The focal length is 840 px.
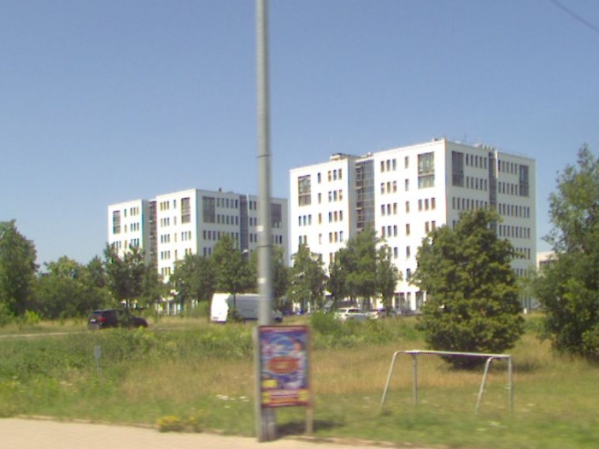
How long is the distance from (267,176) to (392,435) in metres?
3.09

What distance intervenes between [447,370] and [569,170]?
16.5m

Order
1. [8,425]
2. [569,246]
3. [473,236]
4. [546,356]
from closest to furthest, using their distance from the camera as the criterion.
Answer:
[8,425] → [473,236] → [569,246] → [546,356]

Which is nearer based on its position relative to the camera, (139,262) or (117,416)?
(117,416)

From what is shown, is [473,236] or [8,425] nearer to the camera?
[8,425]

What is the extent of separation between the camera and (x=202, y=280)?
7817 cm

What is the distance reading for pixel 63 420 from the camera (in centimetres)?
1099

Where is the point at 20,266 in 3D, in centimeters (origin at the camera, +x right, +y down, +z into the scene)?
(-2139, 317, 6372)

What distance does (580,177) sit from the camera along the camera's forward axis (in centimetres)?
5114

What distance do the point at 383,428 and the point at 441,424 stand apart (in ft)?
2.25

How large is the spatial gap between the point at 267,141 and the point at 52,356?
2946 cm

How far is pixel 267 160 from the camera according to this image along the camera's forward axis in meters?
9.52

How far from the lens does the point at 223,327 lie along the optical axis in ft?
184

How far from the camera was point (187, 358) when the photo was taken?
1888 inches

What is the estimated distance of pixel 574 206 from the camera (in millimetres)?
49349

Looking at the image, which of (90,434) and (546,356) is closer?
(90,434)

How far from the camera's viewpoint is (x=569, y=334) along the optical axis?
164ft

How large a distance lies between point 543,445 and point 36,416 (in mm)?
6865

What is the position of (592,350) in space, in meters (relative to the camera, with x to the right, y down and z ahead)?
(16.21, 6.77, 46.39)

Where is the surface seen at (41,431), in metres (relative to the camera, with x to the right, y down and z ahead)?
(-3.18, 2.45, 10.05)

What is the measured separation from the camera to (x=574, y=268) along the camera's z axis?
48.2 metres

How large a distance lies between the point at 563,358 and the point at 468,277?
903cm

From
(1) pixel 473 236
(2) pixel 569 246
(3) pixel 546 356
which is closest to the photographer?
(1) pixel 473 236
